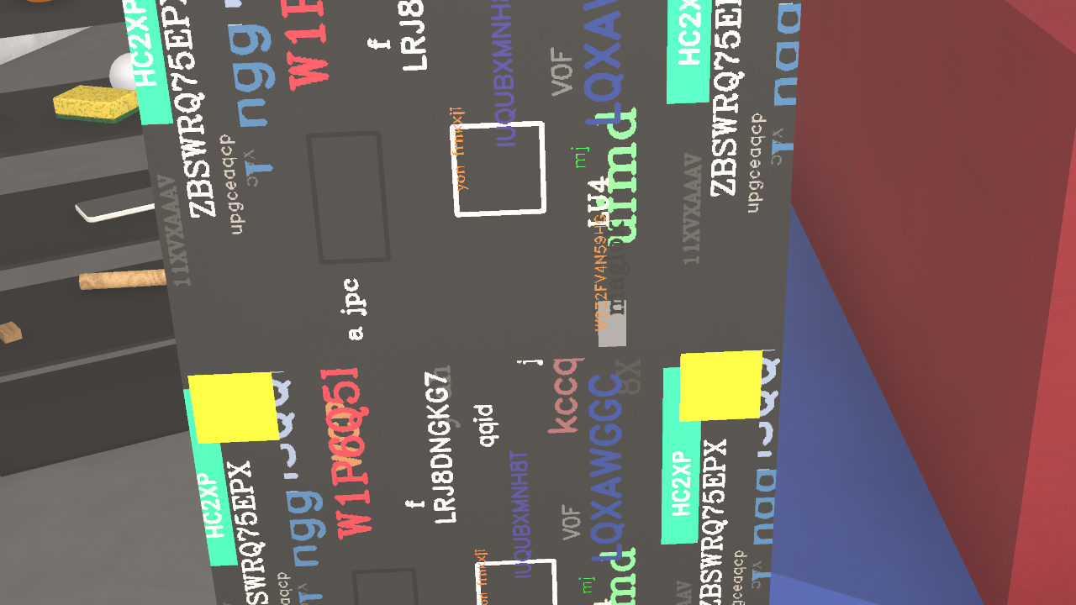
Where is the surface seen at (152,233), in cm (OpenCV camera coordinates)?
(-53.6, -9.6, 196.0)

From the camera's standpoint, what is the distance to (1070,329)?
25.4cm

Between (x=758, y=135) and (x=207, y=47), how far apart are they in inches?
3.01

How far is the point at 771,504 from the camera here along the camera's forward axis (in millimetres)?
225

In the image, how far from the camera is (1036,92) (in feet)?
0.84

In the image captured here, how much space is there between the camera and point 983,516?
29.3cm

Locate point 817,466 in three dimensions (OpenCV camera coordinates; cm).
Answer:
(6.8, 4.0, 34.5)

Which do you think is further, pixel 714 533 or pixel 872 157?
pixel 872 157

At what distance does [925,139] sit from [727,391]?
0.452 ft

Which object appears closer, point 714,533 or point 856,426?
point 714,533

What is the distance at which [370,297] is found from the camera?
0.676 ft

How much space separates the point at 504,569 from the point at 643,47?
88mm

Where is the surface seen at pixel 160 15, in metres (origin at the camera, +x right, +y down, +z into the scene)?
(-0.050, -0.038, 0.187)

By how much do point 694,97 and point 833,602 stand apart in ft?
0.47

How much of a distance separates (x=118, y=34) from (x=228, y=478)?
4.21 m

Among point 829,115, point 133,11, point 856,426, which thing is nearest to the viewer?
point 133,11

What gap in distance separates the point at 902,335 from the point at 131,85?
177.1 cm

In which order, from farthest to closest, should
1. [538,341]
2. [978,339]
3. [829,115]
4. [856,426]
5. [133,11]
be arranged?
[829,115] → [856,426] → [978,339] → [538,341] → [133,11]

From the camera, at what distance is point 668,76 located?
0.634 feet

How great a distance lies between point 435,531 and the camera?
22.4 cm

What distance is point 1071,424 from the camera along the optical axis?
0.26 metres

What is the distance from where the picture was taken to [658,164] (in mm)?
199
